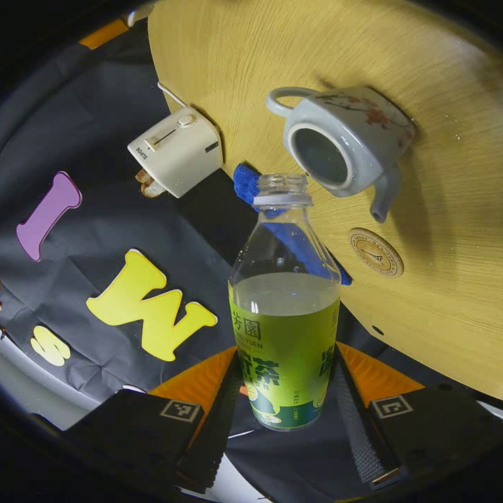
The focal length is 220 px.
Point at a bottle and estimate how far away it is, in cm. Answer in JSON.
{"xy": [284, 276], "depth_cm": 9.1}
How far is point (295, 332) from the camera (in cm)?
9.0
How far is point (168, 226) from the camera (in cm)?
52.8
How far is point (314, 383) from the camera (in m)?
0.10
